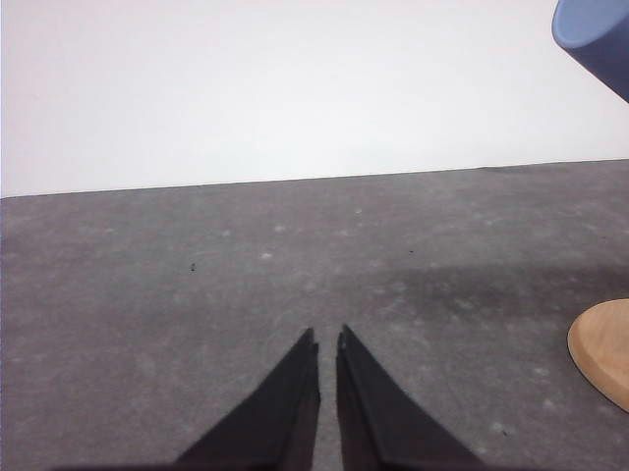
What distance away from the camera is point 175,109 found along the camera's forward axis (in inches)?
26.48

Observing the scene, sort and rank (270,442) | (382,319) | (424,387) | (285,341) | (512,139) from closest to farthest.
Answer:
(270,442) → (424,387) → (285,341) → (382,319) → (512,139)

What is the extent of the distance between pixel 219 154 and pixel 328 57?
0.737ft

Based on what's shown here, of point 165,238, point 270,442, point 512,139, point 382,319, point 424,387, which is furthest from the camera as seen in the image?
point 512,139

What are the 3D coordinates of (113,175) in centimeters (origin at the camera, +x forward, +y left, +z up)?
(70.0, 33.3, 9.3)

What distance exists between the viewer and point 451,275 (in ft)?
1.473

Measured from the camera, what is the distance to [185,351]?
13.74 inches

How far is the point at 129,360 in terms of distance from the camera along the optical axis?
13.44 inches

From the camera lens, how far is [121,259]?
0.491m

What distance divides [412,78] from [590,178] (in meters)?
0.326

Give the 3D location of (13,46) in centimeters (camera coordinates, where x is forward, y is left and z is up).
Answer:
(61.1, 43.1, 25.9)

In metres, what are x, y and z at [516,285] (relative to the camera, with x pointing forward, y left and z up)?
(0.429, -0.181, -0.048)

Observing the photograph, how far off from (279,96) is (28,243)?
15.38 inches

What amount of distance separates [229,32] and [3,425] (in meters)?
0.547

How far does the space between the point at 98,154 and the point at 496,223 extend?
584 millimetres

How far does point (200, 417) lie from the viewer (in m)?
0.289

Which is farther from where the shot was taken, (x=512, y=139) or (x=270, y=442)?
(x=512, y=139)

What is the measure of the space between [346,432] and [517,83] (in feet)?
2.463

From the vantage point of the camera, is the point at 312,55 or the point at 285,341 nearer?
the point at 285,341

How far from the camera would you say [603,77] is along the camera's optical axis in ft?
0.766

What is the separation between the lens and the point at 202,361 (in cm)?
33.9

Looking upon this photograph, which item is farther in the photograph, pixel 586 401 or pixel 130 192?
pixel 130 192

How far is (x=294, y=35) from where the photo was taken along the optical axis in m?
0.653
